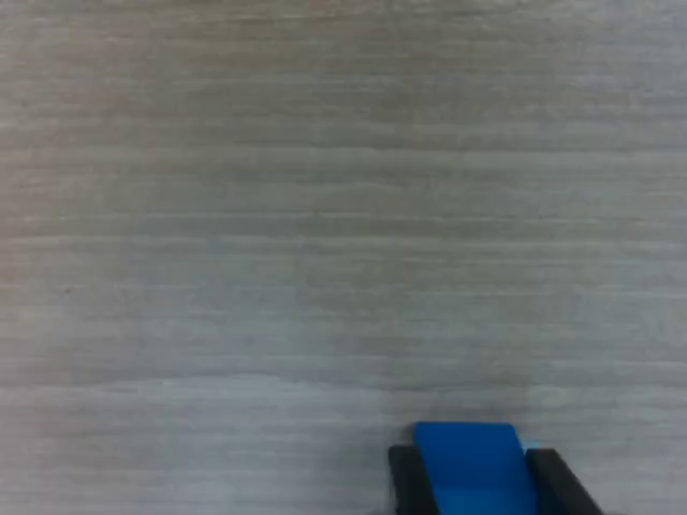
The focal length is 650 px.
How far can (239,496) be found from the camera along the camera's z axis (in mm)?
182

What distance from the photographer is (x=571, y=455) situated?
0.569 feet

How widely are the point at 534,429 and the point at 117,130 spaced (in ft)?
0.41

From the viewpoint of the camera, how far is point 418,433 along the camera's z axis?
0.17 meters

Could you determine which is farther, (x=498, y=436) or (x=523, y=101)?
(x=498, y=436)

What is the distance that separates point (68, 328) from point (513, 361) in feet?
0.37

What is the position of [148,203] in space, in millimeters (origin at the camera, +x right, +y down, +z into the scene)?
(-45, -13, 153)

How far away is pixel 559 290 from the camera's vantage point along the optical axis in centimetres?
15.7

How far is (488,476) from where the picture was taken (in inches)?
5.94

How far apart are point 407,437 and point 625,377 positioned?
0.06 metres

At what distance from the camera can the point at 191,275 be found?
0.523 feet

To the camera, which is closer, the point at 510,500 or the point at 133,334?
the point at 510,500

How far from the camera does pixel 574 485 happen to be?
140 millimetres

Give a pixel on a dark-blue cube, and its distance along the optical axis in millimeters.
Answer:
(473,469), 153 millimeters

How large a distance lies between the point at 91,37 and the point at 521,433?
140 mm

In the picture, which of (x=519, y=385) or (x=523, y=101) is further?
(x=519, y=385)

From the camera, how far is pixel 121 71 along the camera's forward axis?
0.14 meters

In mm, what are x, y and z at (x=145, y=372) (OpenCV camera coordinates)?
(-51, 29, 169)
